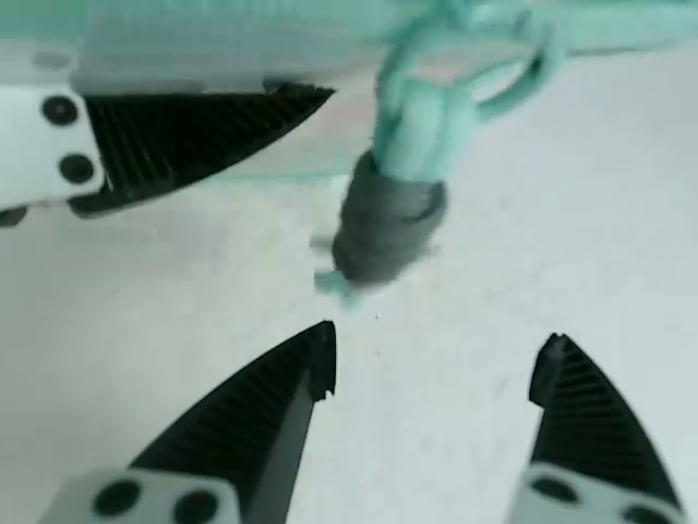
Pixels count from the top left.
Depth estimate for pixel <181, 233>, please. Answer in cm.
around 25.0 cm
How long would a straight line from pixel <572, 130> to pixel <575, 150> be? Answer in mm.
around 13 mm
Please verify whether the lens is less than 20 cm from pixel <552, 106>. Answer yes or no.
no
